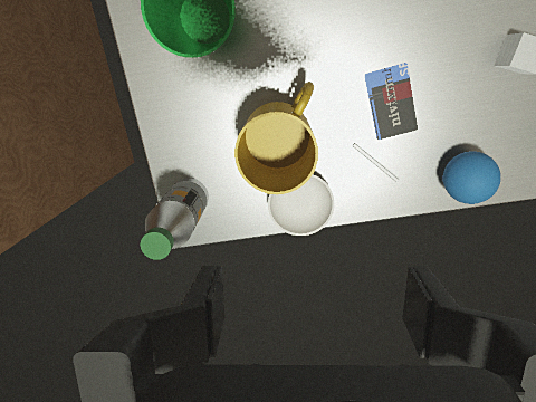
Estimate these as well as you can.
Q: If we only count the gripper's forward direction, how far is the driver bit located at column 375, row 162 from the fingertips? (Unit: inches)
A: Looks like 15.7 in.
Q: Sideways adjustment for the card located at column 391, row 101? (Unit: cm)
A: That's 12.1 cm right.
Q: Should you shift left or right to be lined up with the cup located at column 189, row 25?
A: Going by the photo, left.
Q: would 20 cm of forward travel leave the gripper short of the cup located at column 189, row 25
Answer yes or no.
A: Yes.
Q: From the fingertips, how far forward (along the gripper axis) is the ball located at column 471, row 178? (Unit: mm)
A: 341 mm along the approach axis.
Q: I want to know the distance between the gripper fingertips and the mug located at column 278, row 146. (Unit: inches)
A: Estimated at 15.7 in.
